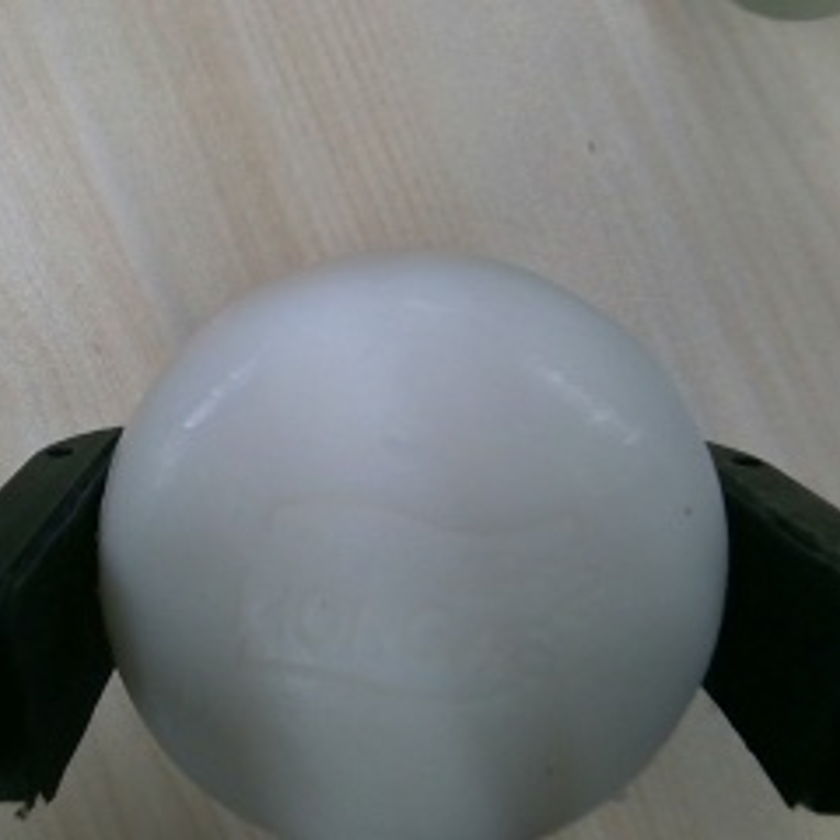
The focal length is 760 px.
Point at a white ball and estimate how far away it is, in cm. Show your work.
Position in the image: (414, 533)
Edges: (103, 547), (726, 547)
Span in pixels = 726 - 103 = 623 px
Real span ≈ 6.0 cm
Depth = focal length × real span / span in pixels = 760 × 6.0 / 623 = 7.3 cm
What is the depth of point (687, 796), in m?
0.145
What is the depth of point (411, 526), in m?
0.067
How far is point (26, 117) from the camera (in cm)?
13.3
